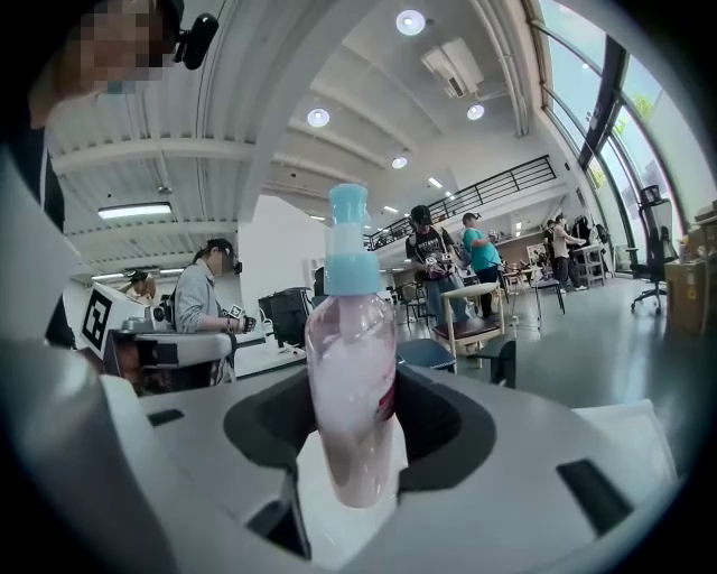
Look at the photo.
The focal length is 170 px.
| the point at x=394, y=210 camera distance | 8.26 meters |
| shallower of the point at x=413, y=242 and the point at x=305, y=309 | the point at x=413, y=242 |
| the point at x=440, y=232 ↔ the point at x=422, y=216 distance | 0.28 meters |
| the point at x=422, y=216 range from camera | 1.40 meters |
| sensor-to-point at x=241, y=277 distance | 2.48 meters |
